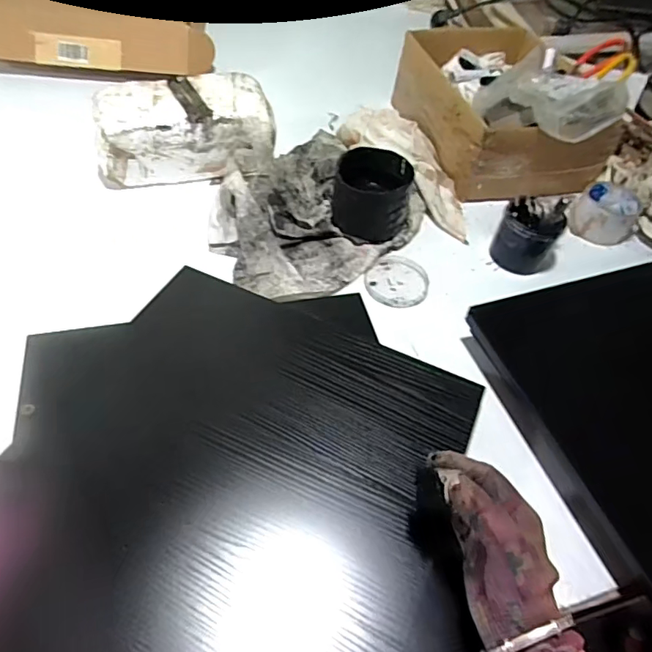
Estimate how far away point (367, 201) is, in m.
0.674
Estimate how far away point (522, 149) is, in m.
0.843
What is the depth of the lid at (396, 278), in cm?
67.7
